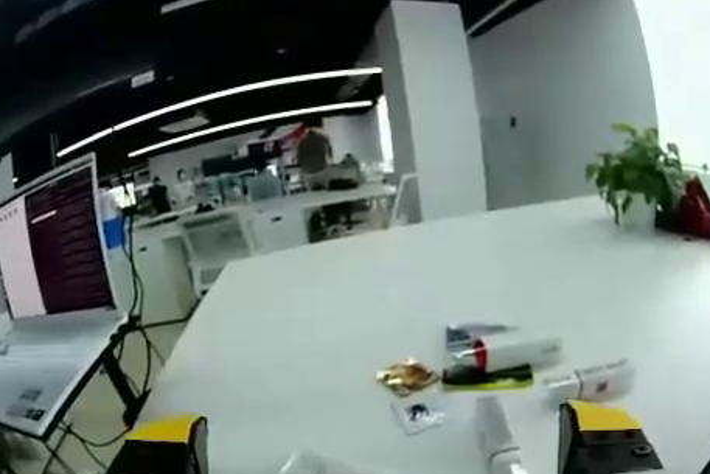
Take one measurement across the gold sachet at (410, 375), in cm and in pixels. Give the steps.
Real span ≈ 6.7 cm
Endpoints: (383, 385), (431, 369)
Span in the image = √((431 − 383)² + (385 − 369)²) = 51 px
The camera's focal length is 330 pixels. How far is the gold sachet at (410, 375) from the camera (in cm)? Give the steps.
Distance from the camera = focal length × real span ÷ span in the image = 330 × 6.7 ÷ 51 = 43.4 cm
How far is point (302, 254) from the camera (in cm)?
111.2
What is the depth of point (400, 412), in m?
0.356
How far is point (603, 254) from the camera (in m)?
0.715
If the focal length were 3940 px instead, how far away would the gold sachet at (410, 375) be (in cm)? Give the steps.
Distance from the camera = focal length × real span ÷ span in the image = 3940 × 6.7 ÷ 51 = 517.6 cm
